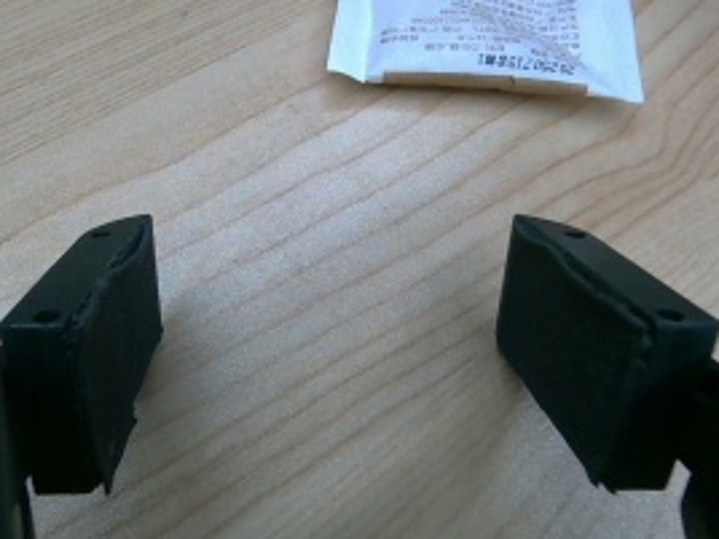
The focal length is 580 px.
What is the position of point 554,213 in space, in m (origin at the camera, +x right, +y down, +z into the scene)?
(0.039, -0.011, 0.122)

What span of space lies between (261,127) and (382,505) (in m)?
0.08

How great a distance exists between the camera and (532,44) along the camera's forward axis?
0.13 metres

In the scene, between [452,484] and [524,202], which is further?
[524,202]

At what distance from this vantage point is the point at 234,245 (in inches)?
4.33

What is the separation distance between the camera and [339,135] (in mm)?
124

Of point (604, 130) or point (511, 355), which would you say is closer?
point (511, 355)

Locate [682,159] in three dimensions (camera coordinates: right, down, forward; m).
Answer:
(0.068, -0.023, 0.133)

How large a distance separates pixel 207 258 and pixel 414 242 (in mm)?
40

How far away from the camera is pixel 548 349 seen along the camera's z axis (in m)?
0.08

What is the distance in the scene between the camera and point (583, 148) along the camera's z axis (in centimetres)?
13.1

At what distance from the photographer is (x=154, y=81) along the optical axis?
0.12m

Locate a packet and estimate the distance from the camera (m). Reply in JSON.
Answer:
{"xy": [481, 17], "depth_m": 0.135}

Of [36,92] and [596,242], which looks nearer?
[596,242]

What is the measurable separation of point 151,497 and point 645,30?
152 millimetres

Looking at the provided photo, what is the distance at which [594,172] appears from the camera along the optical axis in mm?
128

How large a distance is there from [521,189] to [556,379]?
53 mm

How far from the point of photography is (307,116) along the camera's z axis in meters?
0.13
